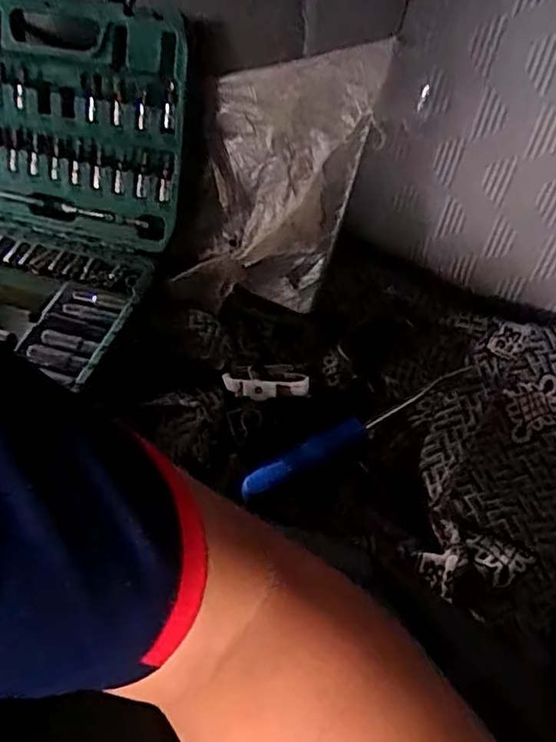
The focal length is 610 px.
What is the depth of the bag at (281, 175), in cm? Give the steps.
Opposite edges: (395, 38), (173, 295)
Real span ≈ 28.4 cm
Apparent span = √((395 - 173)² + (295 - 38)²) = 340 px
Distance = focal length · real span / apparent span = 610 · 28.4 / 340 = 51.0 cm
